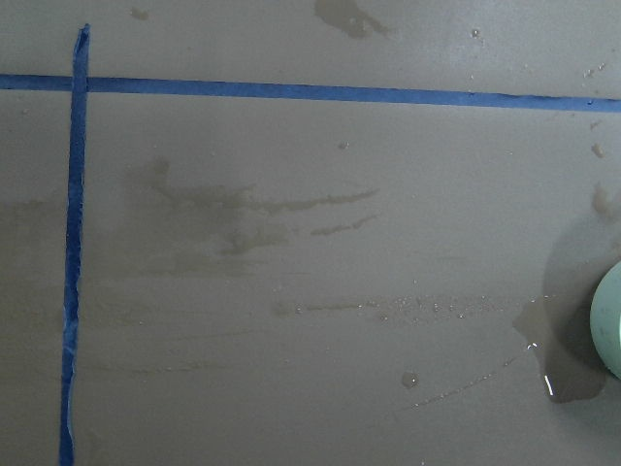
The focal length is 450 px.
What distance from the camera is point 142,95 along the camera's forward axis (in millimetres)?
304

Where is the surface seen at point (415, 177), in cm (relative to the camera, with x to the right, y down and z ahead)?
(7.3, -4.1, 31.6)

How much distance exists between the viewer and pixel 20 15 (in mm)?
300

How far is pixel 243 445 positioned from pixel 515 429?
0.190 m

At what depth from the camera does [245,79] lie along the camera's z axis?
0.309 metres

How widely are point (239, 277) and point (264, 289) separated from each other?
0.75 inches

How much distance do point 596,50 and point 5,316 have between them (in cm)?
45.0

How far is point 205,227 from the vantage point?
305 mm

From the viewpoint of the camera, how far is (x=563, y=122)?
324mm

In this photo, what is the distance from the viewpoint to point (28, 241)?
29.7 centimetres

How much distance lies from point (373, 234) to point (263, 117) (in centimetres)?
11.0

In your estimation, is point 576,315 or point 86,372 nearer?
point 86,372

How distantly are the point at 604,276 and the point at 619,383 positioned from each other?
7.8 centimetres

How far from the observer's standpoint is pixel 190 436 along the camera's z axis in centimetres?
30.1

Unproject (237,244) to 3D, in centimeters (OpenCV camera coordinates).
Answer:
(-5.0, 0.6, 30.6)

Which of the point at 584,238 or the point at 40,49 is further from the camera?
the point at 584,238

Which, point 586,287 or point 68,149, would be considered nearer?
point 68,149

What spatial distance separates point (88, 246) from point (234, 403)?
0.143m

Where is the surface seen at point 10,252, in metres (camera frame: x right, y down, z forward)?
(-0.198, 0.011, 0.296)

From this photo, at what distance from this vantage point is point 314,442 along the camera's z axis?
1.006 ft

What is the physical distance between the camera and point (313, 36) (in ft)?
1.028
